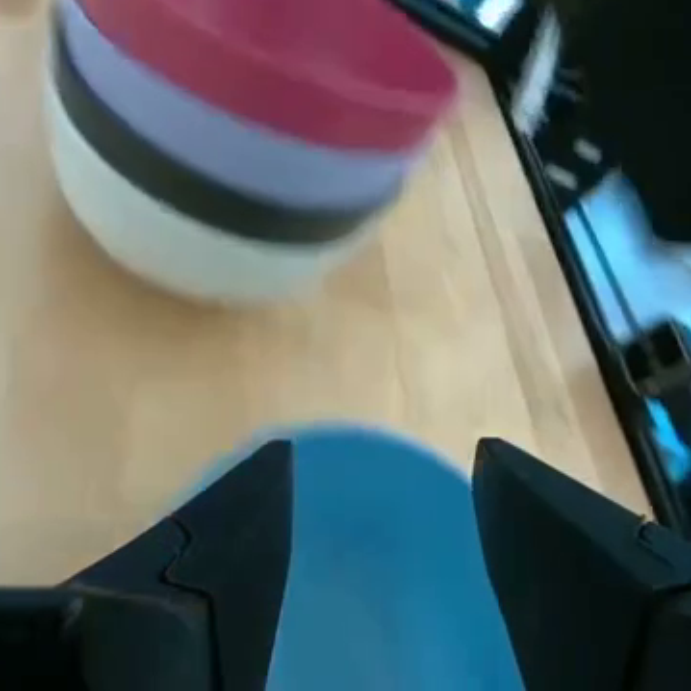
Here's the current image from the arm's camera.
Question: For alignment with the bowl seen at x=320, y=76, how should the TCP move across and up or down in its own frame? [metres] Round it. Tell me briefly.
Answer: Go 0.01 m left and 0.07 m up.

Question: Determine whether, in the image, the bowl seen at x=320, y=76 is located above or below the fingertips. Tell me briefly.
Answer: The bowl seen at x=320, y=76 appears above the fingertips in the image.

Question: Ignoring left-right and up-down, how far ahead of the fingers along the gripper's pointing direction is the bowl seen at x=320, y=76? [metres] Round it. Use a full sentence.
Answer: Ignoring sideways offset, the bowl seen at x=320, y=76 is ahead of the fingertips along the tool axis by 0.10 m.

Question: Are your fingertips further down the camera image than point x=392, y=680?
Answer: No.

